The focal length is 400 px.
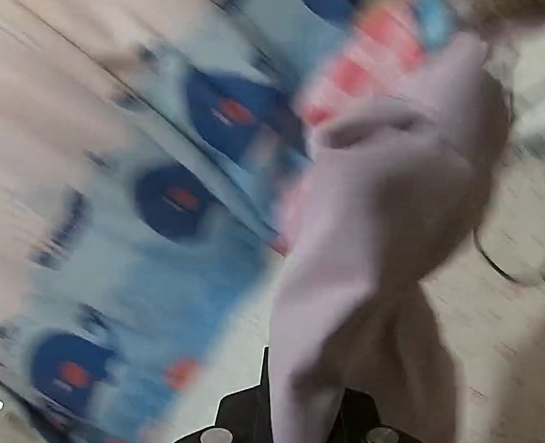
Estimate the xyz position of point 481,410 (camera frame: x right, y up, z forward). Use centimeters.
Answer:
(16.1, -14.3, 25.6)

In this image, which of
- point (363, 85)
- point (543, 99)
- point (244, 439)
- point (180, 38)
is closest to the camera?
point (244, 439)

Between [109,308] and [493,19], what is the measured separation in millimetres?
946

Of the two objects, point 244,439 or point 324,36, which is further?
point 324,36

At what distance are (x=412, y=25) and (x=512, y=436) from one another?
0.595 meters

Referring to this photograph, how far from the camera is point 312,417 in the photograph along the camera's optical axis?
7.6 cm

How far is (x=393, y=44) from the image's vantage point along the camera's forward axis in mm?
573

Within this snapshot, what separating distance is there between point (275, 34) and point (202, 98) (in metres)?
0.265

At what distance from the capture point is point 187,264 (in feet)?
2.960

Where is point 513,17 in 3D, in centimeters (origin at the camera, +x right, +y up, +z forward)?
(31.4, 28.2, 41.7)

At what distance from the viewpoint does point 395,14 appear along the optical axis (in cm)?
59.1

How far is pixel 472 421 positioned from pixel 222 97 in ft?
2.273

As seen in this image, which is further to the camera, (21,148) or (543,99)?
(21,148)

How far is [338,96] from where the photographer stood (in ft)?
2.237

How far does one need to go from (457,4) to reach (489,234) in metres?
0.401

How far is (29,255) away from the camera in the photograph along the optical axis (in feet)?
2.771

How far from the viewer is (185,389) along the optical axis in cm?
87.5

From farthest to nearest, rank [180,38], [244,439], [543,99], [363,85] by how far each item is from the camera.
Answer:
[180,38], [363,85], [543,99], [244,439]

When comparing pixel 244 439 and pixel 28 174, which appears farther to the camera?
pixel 28 174

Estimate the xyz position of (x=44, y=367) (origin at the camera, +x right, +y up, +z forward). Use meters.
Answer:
(-0.582, -0.353, 0.851)

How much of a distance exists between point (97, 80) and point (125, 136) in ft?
0.542

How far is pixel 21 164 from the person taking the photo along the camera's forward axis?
0.826 meters

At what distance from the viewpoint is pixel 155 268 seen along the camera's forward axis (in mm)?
892
